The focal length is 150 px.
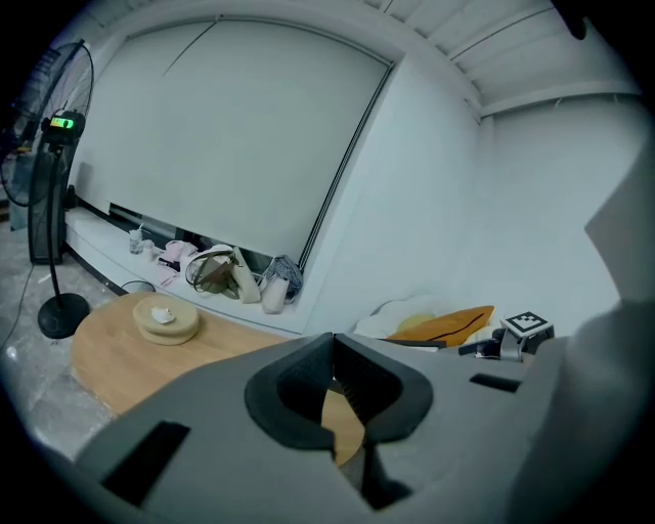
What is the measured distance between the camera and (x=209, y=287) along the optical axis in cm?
73.2

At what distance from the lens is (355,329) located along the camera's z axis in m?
0.897

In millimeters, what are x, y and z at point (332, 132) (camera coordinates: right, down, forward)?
(22, -868, 877)

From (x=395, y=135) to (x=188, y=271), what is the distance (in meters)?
1.448

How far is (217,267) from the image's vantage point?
0.737m

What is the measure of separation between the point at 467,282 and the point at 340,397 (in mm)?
1155

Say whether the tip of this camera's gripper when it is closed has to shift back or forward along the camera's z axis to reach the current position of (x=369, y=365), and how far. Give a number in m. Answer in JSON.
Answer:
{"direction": "back", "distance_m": 0.041}

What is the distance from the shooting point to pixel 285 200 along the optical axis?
943 millimetres

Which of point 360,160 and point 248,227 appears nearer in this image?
point 360,160

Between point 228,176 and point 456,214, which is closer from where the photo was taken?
point 228,176

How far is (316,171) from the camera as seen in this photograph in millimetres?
939

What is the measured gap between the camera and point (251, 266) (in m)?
1.145

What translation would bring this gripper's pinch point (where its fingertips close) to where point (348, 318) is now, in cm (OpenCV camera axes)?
(12.2, 33.9, 86.9)

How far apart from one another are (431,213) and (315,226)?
808 millimetres

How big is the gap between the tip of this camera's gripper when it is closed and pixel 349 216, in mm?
761

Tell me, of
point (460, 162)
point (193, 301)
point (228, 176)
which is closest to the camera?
point (193, 301)

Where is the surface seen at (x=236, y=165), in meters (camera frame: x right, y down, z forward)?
(-0.574, -0.591, 0.793)

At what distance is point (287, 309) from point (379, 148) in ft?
3.645

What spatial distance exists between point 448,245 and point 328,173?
1.062 m

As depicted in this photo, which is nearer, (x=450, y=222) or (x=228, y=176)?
(x=228, y=176)

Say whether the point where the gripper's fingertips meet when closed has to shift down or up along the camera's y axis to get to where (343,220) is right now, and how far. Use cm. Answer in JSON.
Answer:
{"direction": "up", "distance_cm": 26.2}

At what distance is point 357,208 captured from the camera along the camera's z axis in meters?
0.808

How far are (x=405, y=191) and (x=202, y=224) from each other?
131.5cm

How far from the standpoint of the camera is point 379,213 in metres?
0.843

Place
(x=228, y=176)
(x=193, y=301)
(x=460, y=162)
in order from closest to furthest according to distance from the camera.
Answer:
(x=193, y=301) < (x=228, y=176) < (x=460, y=162)

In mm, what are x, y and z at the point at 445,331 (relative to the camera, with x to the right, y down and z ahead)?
(462, 283, 492)

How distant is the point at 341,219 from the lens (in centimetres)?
80.2
